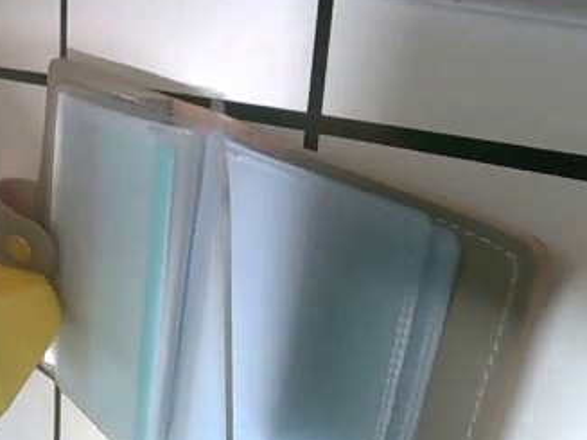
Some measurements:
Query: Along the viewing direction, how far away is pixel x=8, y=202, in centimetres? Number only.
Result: 22.3
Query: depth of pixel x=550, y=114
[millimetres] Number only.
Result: 120
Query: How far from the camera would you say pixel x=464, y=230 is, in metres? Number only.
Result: 0.127
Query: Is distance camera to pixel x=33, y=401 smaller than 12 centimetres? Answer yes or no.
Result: No.
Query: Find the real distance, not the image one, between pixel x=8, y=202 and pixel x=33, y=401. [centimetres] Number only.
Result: 7.8
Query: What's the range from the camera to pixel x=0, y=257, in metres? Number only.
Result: 0.219
